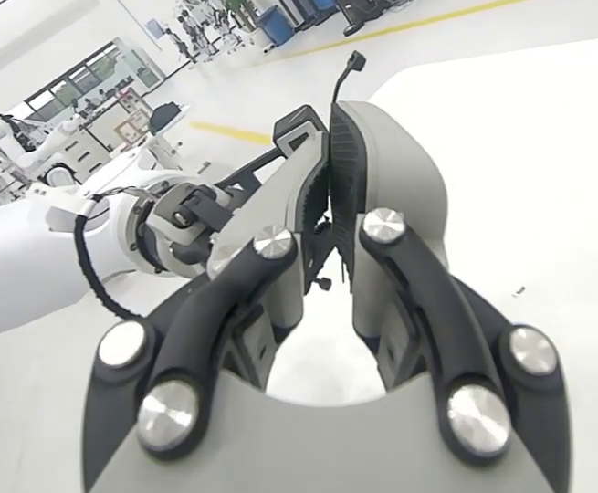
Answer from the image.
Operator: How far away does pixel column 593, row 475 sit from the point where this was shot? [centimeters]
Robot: 25.8cm.
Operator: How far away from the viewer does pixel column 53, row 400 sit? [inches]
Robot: About 90.1in from the camera.
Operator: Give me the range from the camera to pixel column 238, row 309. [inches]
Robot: 3.3in.
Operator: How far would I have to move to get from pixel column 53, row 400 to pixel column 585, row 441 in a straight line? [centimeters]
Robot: Around 246.6cm.
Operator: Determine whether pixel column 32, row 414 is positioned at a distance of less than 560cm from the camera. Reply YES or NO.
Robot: YES.
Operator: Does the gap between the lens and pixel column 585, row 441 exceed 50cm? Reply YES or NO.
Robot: NO.
